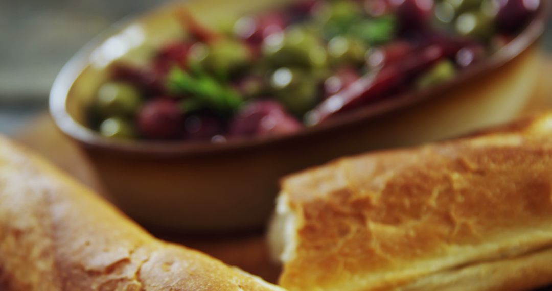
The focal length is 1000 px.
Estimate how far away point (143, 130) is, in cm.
35.0
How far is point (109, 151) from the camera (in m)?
0.32
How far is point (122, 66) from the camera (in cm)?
38.1
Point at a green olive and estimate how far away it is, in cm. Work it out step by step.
Location: (296, 49)
Endpoints: (262, 46), (326, 52)
Size in the image = sqrt((326 - 262)^2 + (52 - 46)^2) = 64 px
Actual size ≈ 2.4 cm
Distance from the camera = focal length * actual size / size in the image = 1000 * 2.4 / 64 = 37.5 cm
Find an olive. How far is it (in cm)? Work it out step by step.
Location: (262, 120)
Endpoints: (230, 123), (298, 121)
Size in the image = sqrt((298 - 230)^2 + (123 - 121)^2) = 68 px
Actual size ≈ 2.2 cm
Distance from the camera = focal length * actual size / size in the image = 1000 * 2.2 / 68 = 32.4 cm
